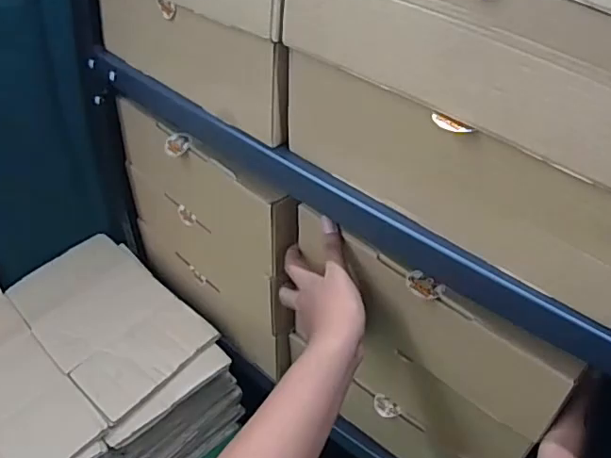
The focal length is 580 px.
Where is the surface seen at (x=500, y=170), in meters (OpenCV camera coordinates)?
(0.124, -0.037, 0.355)

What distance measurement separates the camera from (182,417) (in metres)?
0.755

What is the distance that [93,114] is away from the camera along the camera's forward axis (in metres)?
0.726

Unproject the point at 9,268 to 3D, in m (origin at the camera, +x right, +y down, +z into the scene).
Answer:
(-0.447, 0.066, 0.789)

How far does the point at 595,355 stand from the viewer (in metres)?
0.369

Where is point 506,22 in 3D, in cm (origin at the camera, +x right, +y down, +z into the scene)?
(11.2, -11.7, 29.9)

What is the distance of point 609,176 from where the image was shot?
30.0cm

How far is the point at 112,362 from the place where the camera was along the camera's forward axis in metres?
0.711

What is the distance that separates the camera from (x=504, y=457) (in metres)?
0.523

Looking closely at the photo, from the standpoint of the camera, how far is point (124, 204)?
818mm

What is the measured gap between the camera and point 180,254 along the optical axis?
777 millimetres

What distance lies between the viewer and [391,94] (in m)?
0.385
